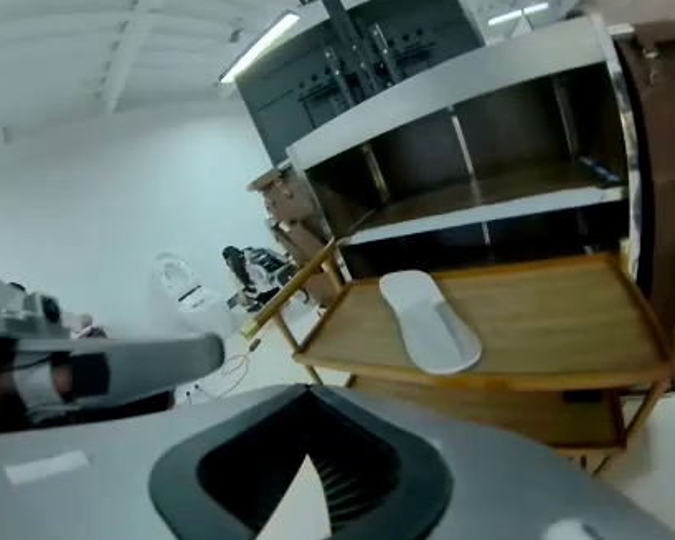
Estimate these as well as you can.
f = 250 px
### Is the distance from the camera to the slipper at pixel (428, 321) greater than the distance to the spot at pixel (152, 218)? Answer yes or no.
no

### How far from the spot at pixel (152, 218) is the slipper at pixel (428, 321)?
8.8 ft

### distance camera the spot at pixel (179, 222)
7.6 ft

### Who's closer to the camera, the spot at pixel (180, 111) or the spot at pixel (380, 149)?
the spot at pixel (380, 149)

